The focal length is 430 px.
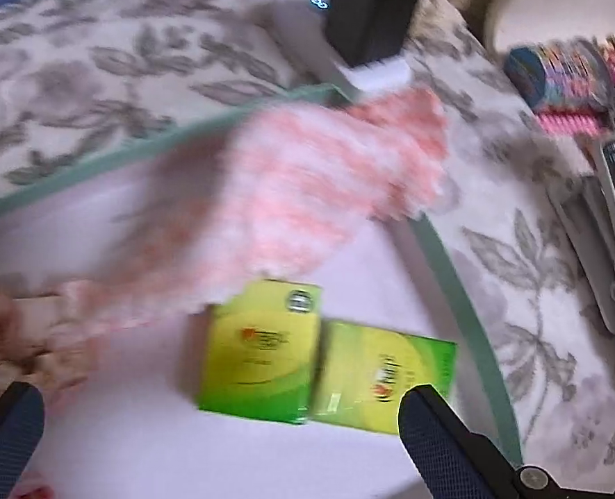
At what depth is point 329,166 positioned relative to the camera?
0.179m

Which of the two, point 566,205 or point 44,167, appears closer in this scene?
point 44,167

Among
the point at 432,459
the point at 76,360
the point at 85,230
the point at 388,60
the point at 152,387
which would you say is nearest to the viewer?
the point at 432,459

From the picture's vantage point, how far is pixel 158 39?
0.284 m

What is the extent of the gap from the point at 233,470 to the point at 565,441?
196mm

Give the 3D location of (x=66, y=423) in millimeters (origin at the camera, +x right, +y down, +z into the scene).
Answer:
(-118, 89, 177)

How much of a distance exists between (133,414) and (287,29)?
271 millimetres

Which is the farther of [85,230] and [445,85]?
[445,85]

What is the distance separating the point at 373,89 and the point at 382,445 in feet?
0.663

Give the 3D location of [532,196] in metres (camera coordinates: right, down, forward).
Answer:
(0.159, -0.037, 0.267)

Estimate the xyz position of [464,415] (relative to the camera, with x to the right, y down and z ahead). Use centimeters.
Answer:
(8.7, 8.6, 20.6)

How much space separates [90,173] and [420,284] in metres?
0.190

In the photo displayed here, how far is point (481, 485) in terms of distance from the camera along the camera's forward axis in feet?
0.232

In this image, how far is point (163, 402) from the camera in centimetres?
18.9

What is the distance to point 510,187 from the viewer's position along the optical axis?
0.876ft

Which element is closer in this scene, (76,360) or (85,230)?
(76,360)

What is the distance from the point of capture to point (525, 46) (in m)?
0.286

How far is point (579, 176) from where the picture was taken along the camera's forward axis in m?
0.257

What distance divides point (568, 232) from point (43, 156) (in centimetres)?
35.8

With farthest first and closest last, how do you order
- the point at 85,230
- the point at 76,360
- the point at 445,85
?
the point at 445,85
the point at 85,230
the point at 76,360

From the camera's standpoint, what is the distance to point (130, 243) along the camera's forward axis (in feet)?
0.717

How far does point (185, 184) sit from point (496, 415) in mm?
211

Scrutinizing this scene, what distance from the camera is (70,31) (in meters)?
0.283
